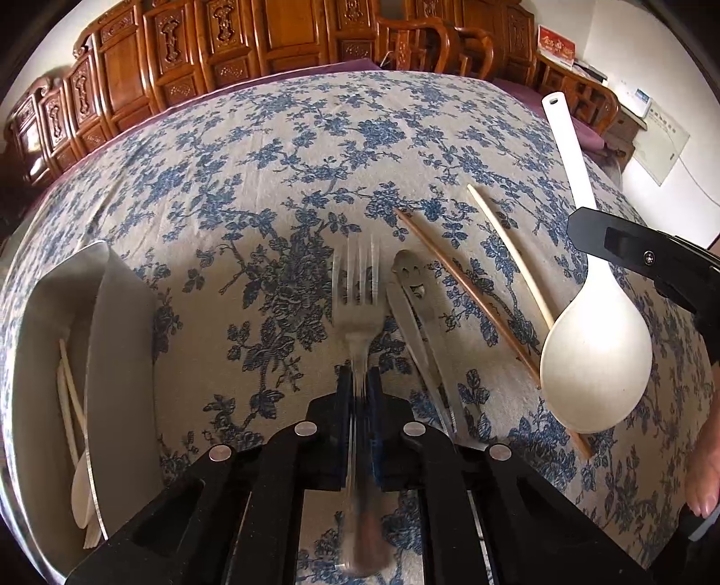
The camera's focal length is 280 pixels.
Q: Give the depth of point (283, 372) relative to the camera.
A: Along the camera's viewing axis, point (283, 372) is 133 millimeters out.
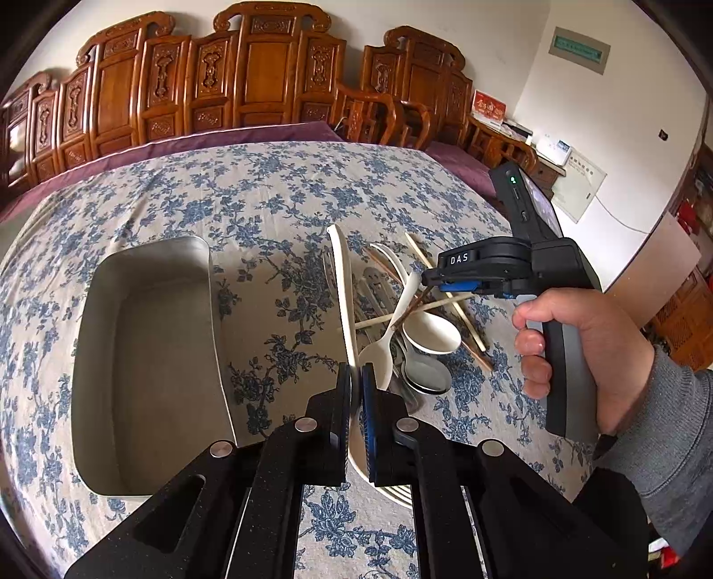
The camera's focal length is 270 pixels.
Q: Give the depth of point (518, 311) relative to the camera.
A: Along the camera's viewing axis, point (518, 311) is 185 millimeters out.
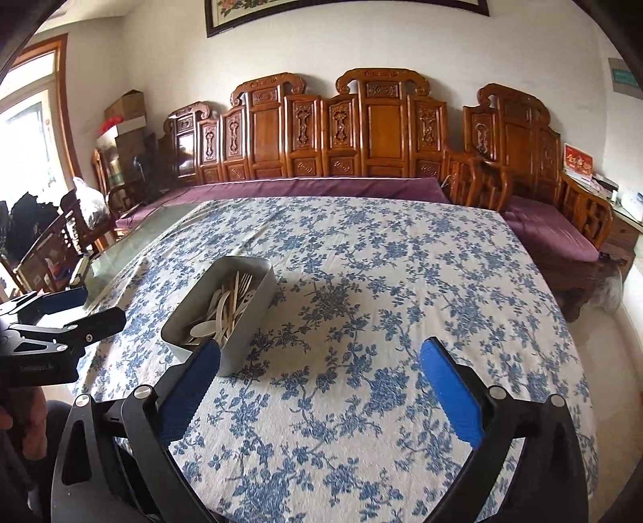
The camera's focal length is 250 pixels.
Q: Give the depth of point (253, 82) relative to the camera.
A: Along the camera's viewing axis, point (253, 82) is 1179 millimeters out.
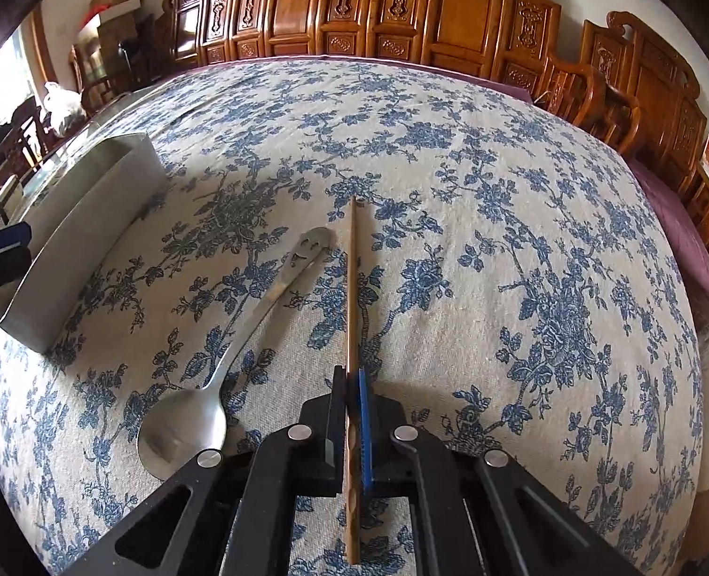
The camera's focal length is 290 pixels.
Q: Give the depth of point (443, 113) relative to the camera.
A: Along the camera's viewing axis, point (443, 113) is 290 millimeters out.
